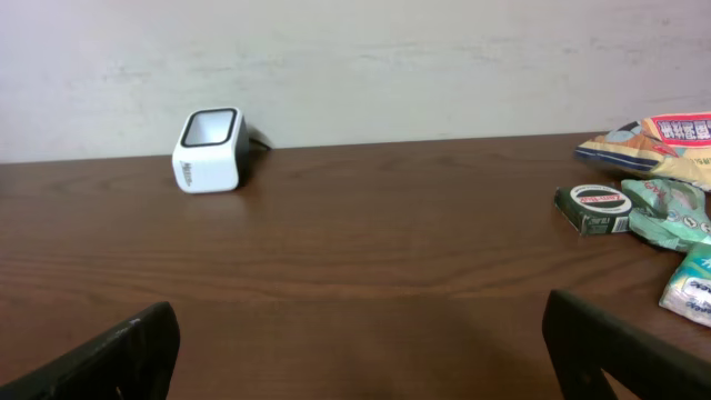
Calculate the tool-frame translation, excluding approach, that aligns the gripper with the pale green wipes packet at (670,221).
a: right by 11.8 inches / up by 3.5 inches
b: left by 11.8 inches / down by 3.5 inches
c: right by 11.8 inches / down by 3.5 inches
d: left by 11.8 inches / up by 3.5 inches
c
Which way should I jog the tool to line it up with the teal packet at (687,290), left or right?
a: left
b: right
b
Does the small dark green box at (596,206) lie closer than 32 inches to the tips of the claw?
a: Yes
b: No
a
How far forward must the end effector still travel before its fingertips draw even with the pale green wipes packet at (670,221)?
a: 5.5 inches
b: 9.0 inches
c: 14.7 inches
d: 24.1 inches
b
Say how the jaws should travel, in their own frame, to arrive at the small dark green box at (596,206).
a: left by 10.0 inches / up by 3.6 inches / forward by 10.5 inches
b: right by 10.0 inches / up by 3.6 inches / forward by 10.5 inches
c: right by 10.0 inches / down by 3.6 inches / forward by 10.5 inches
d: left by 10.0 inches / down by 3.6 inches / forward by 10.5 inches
c
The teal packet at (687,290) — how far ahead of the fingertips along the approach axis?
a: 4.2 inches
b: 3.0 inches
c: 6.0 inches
c
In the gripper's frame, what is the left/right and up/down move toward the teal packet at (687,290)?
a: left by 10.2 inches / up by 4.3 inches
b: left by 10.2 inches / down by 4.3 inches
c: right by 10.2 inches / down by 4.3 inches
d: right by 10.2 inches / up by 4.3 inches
c
